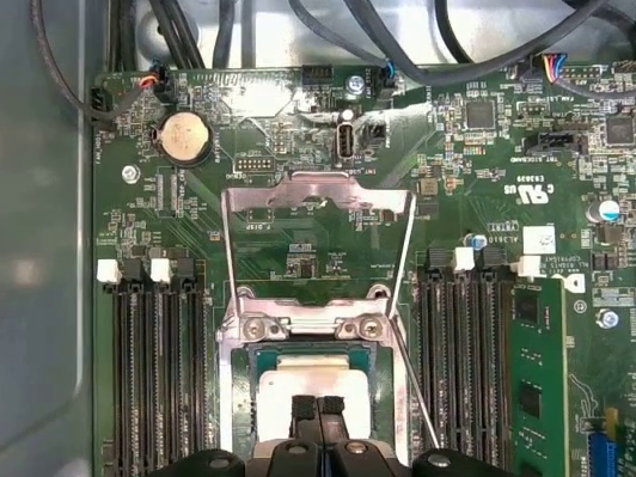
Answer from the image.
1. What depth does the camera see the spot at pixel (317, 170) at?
7.7 inches
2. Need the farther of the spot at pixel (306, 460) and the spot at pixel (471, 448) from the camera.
the spot at pixel (471, 448)
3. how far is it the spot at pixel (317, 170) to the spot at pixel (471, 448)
5.0 inches
